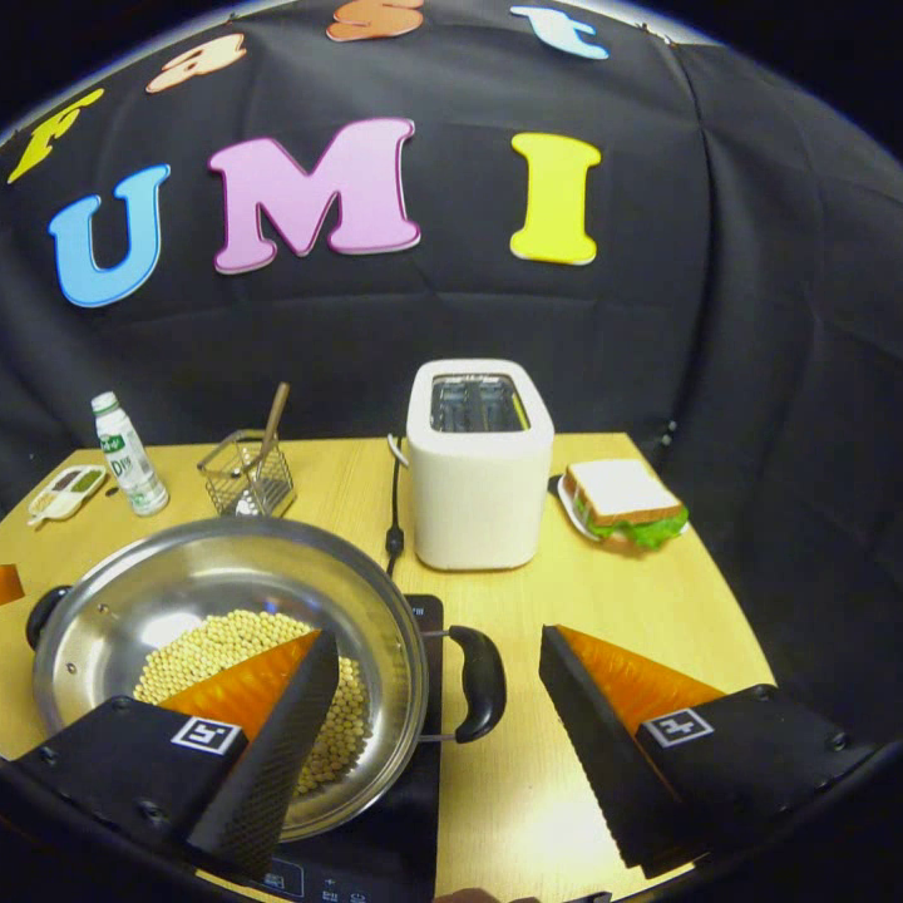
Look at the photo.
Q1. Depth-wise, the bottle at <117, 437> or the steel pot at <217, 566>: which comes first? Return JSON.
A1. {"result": "steel pot"}

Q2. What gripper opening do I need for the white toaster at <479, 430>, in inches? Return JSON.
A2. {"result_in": 4.4}

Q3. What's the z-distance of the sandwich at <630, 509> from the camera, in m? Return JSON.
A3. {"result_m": 0.360}

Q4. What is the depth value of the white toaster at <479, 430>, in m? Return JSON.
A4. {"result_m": 0.317}

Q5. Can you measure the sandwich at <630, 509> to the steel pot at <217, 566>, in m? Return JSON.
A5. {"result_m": 0.369}

